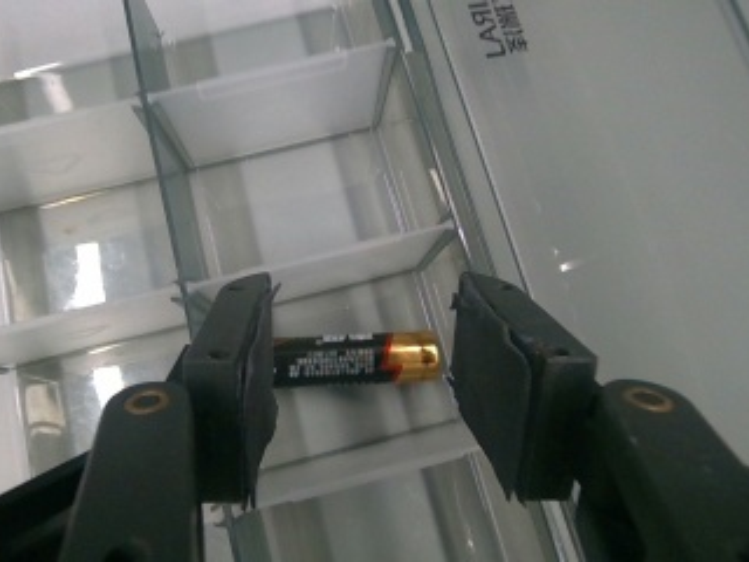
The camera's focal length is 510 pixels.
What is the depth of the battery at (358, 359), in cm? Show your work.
Actual size ≈ 1.3 cm
Endpoints: (357, 336), (359, 383)
Apparent size = sqrt((359 - 357)^2 + (383 - 336)^2) = 47 px
Distance from the camera = focal length * actual size / apparent size = 510 * 1.3 / 47 = 14.1 cm
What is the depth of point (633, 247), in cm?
15.6
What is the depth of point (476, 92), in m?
0.159
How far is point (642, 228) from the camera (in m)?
0.157
